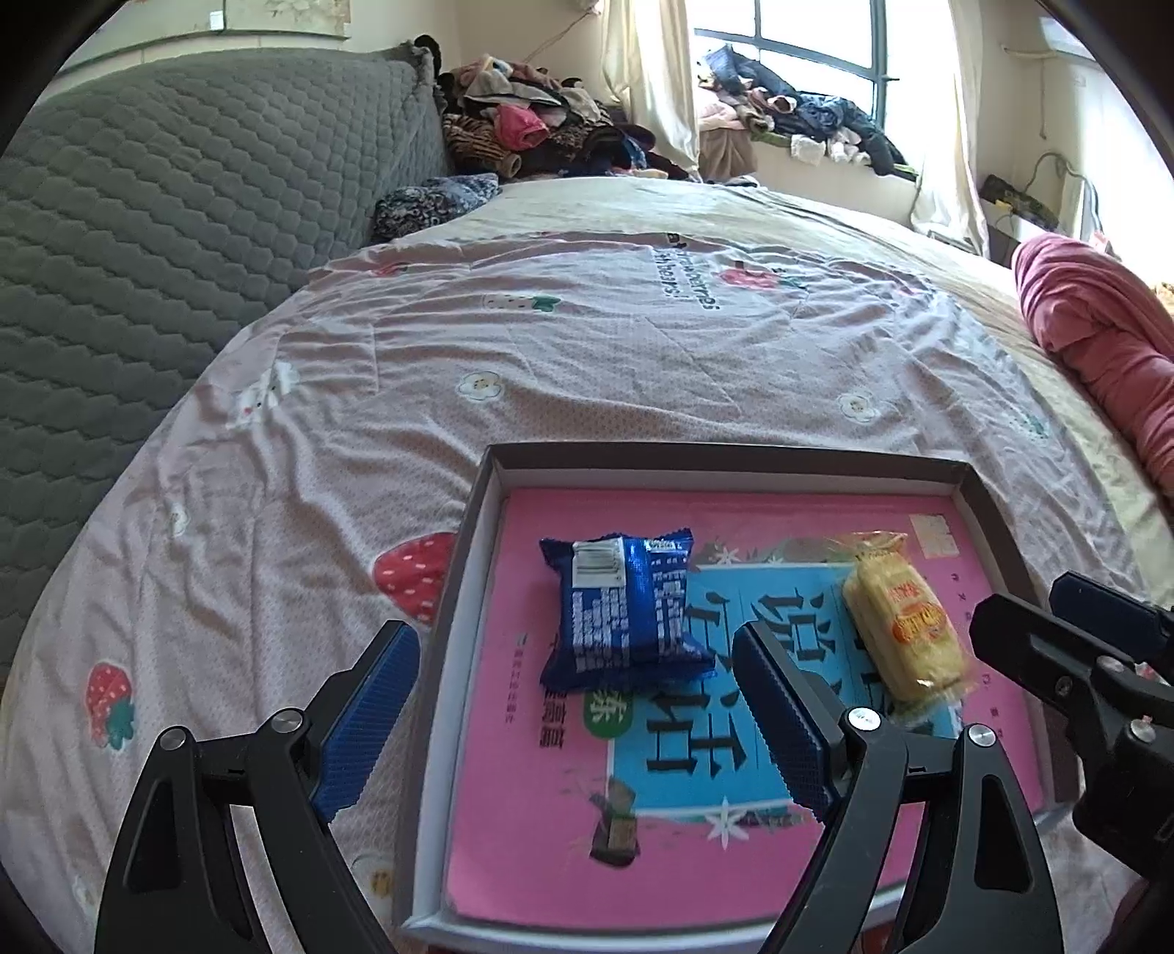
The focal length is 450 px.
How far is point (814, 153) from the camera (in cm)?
163.1
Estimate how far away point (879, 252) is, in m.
0.66
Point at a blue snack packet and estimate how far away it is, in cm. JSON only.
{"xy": [621, 588], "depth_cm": 18.1}
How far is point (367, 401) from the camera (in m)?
0.31
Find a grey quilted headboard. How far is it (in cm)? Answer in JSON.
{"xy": [258, 180], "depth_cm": 45.4}
